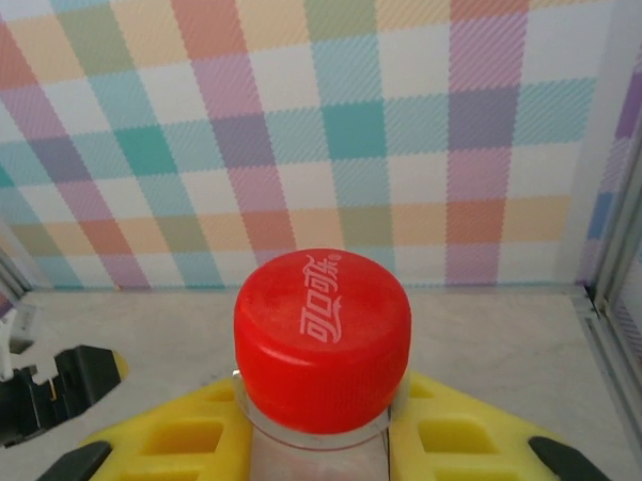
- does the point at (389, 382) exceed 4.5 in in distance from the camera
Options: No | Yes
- No
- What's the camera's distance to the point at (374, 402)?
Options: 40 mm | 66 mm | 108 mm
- 66 mm
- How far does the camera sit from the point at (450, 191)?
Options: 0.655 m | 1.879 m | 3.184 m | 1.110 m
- 0.655 m
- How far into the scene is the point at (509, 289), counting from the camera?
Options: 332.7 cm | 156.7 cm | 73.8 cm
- 73.8 cm
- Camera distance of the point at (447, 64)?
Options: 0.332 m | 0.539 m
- 0.539 m
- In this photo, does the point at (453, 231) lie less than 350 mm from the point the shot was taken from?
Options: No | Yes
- No
